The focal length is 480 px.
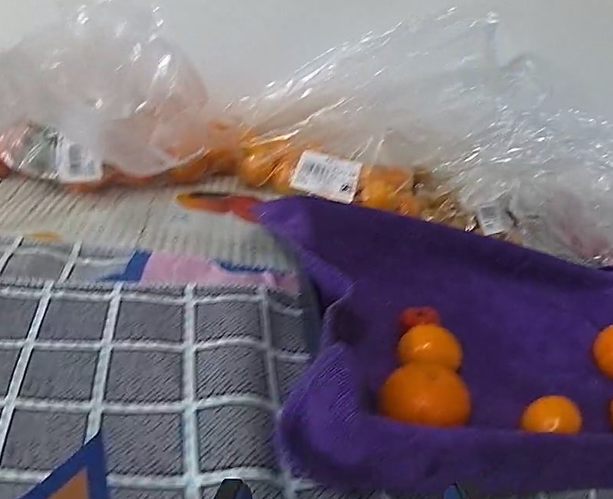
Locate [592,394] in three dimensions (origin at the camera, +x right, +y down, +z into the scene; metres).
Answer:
(0.193, 0.088, 0.269)

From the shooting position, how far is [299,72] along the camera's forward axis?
430 millimetres

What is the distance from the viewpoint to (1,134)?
0.316m

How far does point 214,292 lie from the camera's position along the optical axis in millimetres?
269

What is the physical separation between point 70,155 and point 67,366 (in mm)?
182

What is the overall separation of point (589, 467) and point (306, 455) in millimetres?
146

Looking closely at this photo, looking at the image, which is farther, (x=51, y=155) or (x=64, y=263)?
(x=51, y=155)

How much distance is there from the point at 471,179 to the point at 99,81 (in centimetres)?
31.9

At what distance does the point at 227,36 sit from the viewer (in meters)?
0.439

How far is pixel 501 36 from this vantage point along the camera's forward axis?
459mm

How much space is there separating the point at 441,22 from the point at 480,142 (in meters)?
0.126

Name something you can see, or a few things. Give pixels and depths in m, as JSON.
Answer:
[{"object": "grey checked cloth", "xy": [63, 375], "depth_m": 0.195}]

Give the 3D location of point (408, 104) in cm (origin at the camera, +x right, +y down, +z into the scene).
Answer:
(9.1, -14.0, 42.8)

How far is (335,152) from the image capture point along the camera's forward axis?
0.418 meters

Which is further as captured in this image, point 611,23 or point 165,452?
point 611,23

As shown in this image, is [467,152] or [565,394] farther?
[467,152]

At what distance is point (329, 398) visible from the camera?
0.171 metres

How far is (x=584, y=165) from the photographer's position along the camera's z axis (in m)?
0.392
